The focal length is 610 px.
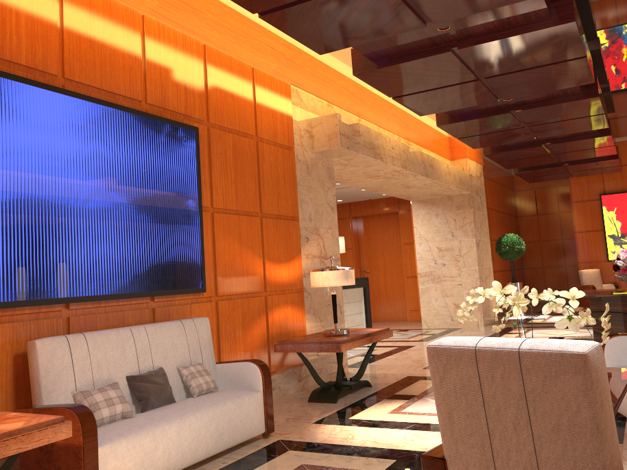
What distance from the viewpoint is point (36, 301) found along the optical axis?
3779 mm

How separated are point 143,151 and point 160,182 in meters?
0.29

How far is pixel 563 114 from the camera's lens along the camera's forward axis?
862 centimetres

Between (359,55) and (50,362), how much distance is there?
169 inches

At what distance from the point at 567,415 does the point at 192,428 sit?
276 cm

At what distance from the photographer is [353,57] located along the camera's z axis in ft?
20.7

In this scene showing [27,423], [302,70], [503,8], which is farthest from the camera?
[302,70]

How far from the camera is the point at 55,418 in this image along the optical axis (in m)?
2.92

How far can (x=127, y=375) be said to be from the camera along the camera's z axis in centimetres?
405

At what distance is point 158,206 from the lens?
4817 millimetres

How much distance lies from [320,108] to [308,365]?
3.35 metres

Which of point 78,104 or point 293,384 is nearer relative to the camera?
point 78,104

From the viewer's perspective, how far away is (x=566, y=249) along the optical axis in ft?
59.6

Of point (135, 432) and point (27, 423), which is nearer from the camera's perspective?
point (27, 423)

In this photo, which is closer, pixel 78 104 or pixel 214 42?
pixel 78 104

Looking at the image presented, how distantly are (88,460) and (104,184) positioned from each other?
1.94 meters

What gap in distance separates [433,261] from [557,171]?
12.6ft

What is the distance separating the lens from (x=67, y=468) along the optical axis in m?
3.23

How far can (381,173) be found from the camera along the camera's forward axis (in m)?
9.39

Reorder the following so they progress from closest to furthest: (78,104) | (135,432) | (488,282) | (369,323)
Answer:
(135,432) < (78,104) < (369,323) < (488,282)

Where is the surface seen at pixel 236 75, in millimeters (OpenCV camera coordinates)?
(-774, -1599, 6029)

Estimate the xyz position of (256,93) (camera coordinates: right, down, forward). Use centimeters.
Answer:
(-60, -149, 632)

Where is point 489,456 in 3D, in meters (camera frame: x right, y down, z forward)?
(0.54, 0.68, 1.91)
